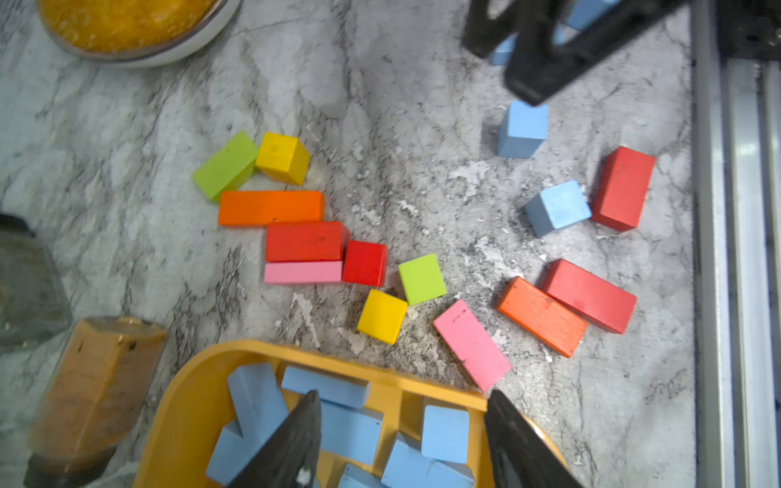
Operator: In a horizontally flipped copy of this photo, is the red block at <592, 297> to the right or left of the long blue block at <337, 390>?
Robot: left
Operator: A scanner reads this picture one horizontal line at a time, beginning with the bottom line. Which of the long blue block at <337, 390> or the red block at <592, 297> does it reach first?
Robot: the long blue block
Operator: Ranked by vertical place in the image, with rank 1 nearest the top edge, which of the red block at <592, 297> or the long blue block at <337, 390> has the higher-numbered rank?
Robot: the long blue block
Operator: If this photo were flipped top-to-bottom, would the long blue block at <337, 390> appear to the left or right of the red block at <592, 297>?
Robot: left
